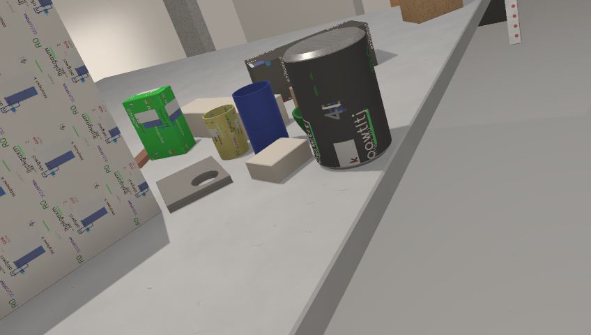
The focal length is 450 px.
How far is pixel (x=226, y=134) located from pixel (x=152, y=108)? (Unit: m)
0.123 metres

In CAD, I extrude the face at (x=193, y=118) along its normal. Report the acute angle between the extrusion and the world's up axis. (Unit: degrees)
90 deg

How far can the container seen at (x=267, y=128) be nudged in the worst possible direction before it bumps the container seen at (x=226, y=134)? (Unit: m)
0.016 metres

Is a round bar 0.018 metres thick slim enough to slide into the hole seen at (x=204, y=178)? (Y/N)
Y

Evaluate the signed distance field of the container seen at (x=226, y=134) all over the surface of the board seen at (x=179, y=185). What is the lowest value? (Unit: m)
0.009 metres

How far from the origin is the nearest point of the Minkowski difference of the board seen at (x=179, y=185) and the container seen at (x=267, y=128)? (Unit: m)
0.039 metres

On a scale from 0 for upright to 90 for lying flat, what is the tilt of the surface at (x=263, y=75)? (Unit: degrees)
0 deg

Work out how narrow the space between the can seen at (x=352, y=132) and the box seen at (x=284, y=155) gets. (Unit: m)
0.007 metres

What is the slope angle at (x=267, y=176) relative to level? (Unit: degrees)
90 deg

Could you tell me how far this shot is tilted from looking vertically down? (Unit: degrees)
66 deg

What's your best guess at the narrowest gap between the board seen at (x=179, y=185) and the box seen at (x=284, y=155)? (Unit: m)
0.022 metres

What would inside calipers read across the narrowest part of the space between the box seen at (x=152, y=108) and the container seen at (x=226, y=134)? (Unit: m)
0.070 metres

